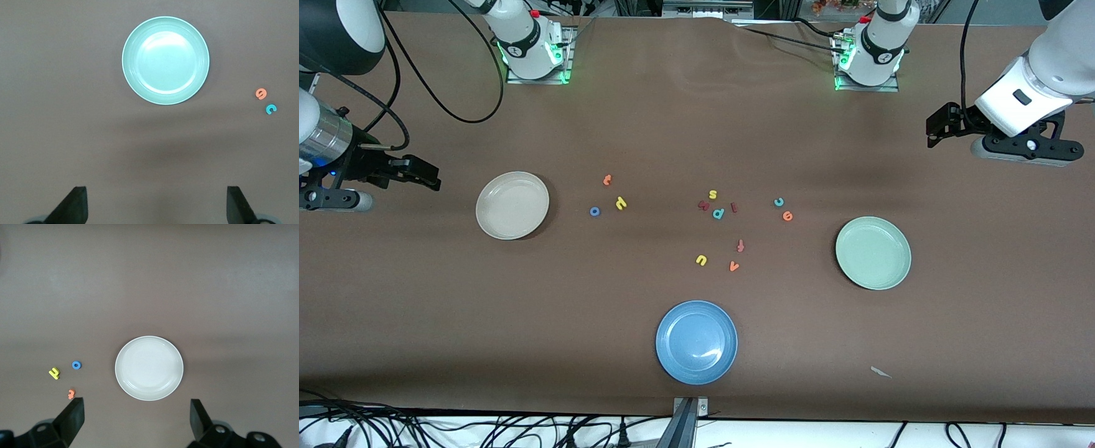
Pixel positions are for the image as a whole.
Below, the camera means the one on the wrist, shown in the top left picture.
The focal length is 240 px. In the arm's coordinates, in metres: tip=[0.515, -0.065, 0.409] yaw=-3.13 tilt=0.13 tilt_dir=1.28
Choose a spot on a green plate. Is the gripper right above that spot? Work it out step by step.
Green plate: pixel (165, 60)
Where the gripper would land: (174, 92)
Offset right in the image ≈ -0.020 m
Offset up in the image ≈ 0.075 m
Image right, in the arm's axes = (cos(yaw), sin(yaw)) = (cos(-3.13), sin(-3.13)) = (-1.000, -0.012)
Image up, in the arm's axes = (-sin(yaw), cos(yaw)) = (0.012, -1.000)
Move = offset right × image right + offset up × image up = -0.020 × (-1.000, -0.012) + 0.075 × (0.012, -1.000) = (0.021, -0.075) m
Goal = tip + move = (0.515, -0.065) + (0.021, -0.075) = (0.536, -0.140) m
Distance to move = √(0.021² + (-0.075)²) = 0.078 m
Lined up (within 0.02 m)? 0.078 ≥ 0.02, so no
